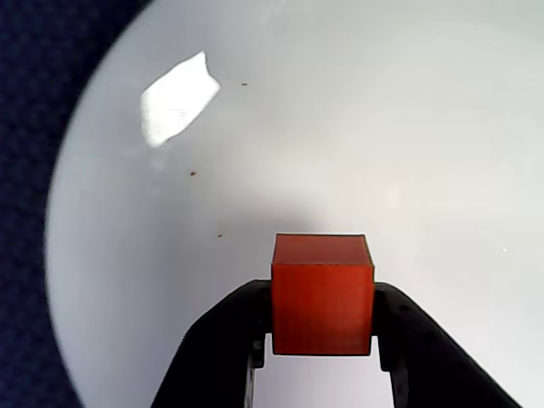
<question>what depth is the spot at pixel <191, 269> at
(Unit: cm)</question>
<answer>15.9</answer>
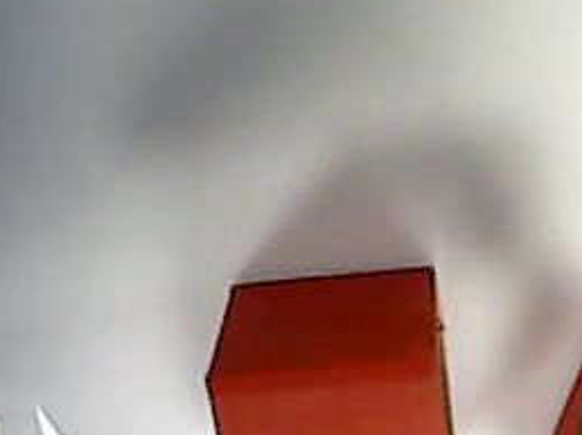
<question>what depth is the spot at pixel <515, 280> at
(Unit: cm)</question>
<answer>12.1</answer>
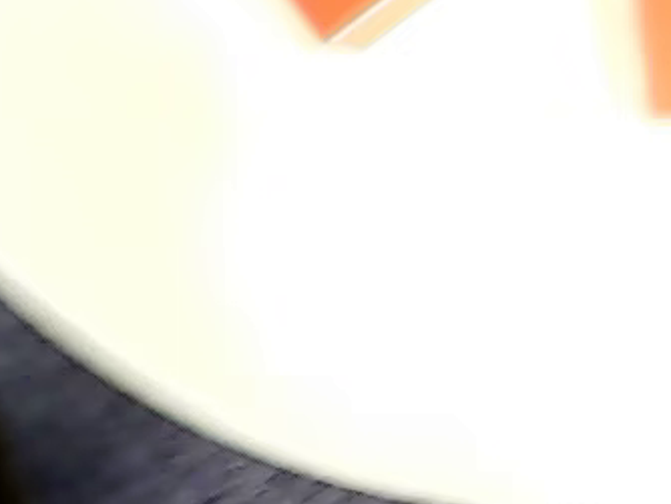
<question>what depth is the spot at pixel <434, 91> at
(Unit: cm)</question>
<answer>17.0</answer>
